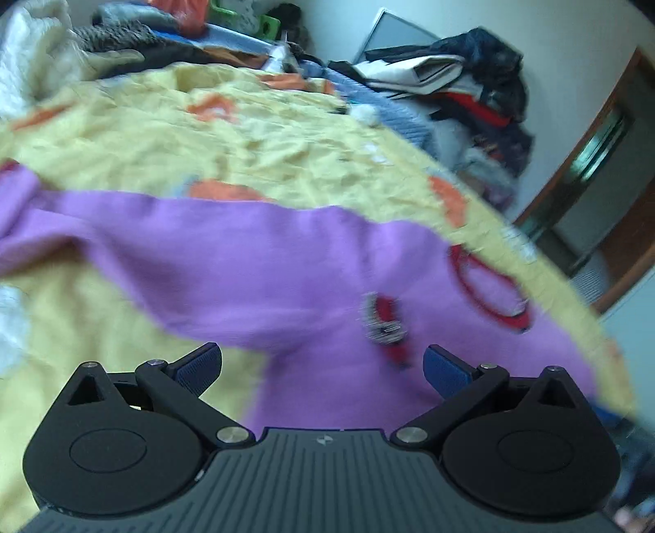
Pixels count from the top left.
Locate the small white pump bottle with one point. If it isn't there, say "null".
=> null
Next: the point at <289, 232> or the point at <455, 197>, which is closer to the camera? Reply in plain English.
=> It's the point at <289, 232>.
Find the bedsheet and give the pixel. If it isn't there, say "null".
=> <172, 148>
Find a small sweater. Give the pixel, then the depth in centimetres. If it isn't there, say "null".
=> <311, 271>, 25.4 centimetres
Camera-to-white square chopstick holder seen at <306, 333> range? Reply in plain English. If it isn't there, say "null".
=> null
